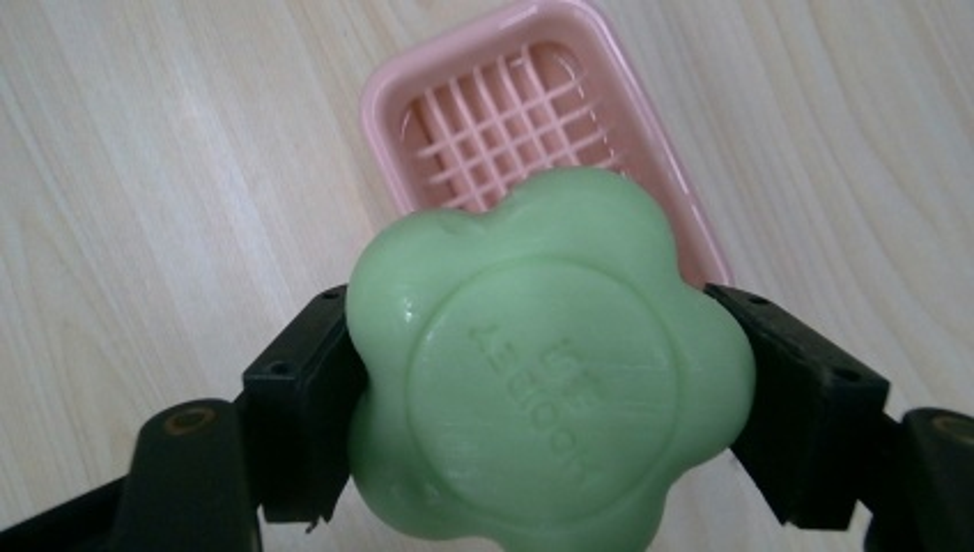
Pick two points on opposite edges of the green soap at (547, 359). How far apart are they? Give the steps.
Physical span ≈ 5.7 cm
Edges: (364, 359), (752, 359)
Apparent span = 752 - 364 = 388 px
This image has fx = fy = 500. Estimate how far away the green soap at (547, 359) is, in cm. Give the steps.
Depth = focal length × physical span / apparent span = 500 × 5.7 / 388 = 7.3 cm
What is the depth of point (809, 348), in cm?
7.2
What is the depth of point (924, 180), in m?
0.184
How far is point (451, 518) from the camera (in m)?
0.072
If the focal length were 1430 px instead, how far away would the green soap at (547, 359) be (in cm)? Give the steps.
Depth = focal length × physical span / apparent span = 1430 × 5.7 / 388 = 21.0 cm
